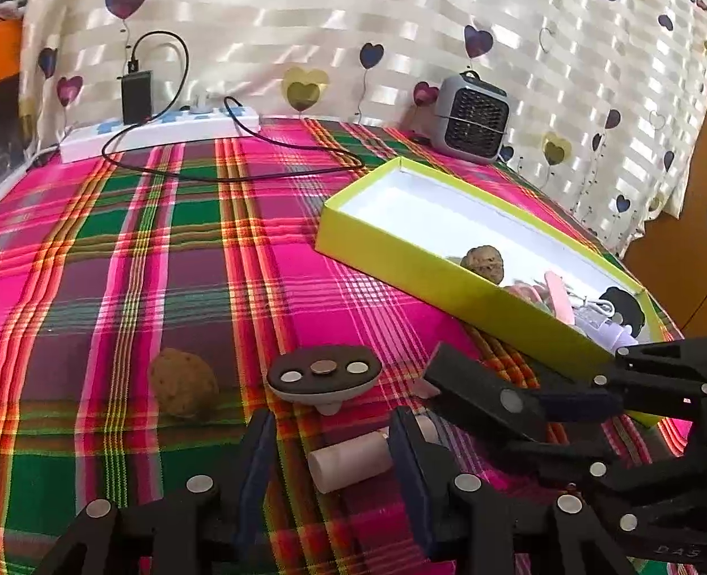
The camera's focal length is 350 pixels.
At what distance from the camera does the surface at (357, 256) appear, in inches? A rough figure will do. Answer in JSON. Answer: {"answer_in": 8}
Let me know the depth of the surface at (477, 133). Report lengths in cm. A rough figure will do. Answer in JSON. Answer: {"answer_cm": 47}
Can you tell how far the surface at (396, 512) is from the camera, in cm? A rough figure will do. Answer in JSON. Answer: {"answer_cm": 11}
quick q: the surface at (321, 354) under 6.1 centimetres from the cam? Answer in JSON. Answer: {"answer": false}
